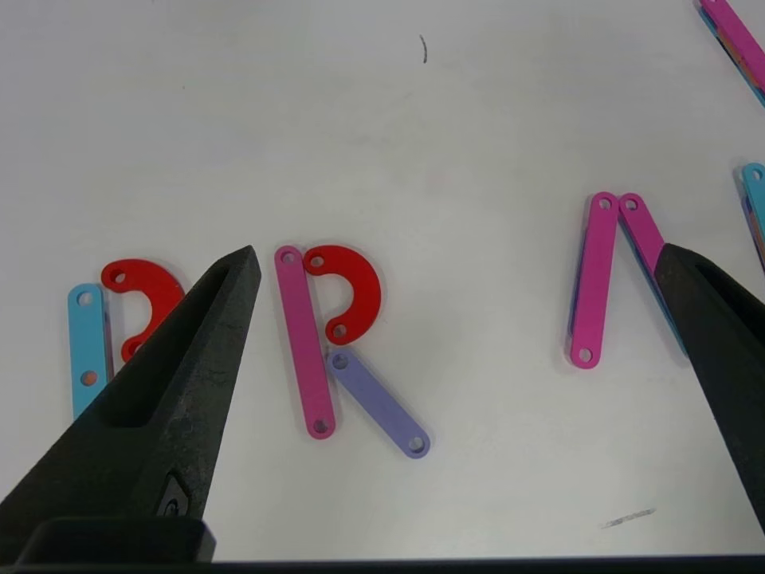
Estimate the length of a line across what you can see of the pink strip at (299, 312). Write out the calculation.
Real span ~ 13.0 cm
Edge pixels: (286, 245), (323, 437)
Apparent span = sqrt((323 - 286)**2 + (437 - 245)**2) = 196 px
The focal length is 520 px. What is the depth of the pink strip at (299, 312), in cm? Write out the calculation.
Depth = focal length * real span / apparent span = 520 * 13.0 / 196 = 34.5 cm
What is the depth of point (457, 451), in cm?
32.9
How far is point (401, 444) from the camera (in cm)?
32.4
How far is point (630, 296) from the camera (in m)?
0.371
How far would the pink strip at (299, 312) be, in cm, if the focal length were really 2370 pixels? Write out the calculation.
Depth = focal length * real span / apparent span = 2370 * 13.0 / 196 = 157.2 cm
